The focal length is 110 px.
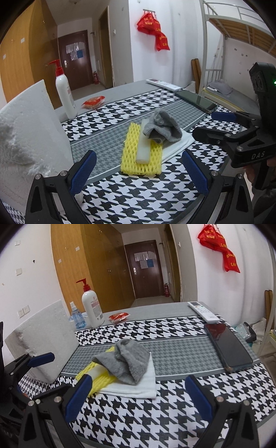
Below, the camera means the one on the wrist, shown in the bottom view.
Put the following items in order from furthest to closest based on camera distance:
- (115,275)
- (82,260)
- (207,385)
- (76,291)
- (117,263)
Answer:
(117,263), (115,275), (76,291), (82,260), (207,385)

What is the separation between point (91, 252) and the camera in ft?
3.83

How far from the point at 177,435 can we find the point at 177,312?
382 mm

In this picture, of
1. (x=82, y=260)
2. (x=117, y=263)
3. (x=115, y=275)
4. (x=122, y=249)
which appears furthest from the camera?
(x=122, y=249)

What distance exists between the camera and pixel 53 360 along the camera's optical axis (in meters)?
0.17

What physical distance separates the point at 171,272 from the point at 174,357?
2870mm

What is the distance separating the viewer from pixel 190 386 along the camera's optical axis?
91mm

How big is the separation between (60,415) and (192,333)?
0.30m

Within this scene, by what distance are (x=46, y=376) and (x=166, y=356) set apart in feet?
0.91

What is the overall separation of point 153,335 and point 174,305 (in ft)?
0.82

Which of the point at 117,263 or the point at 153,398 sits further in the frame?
the point at 117,263

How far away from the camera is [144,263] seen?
122.46 inches

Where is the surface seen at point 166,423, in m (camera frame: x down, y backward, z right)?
(0.114, -0.109, 0.038)

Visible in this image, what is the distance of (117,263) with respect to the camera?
2263mm

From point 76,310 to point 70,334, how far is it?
181 millimetres

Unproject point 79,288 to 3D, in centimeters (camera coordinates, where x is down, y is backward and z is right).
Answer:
(-68.2, -132.3, -82.0)

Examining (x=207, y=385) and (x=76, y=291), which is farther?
(x=76, y=291)

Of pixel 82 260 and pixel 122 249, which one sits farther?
pixel 122 249

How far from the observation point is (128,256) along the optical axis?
3022 millimetres

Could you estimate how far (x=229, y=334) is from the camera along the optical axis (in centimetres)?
21.1

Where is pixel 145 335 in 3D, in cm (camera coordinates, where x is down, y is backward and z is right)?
(-0.1, -29.8, 1.9)

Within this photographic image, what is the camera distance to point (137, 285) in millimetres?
3556

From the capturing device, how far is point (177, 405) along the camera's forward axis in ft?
0.42
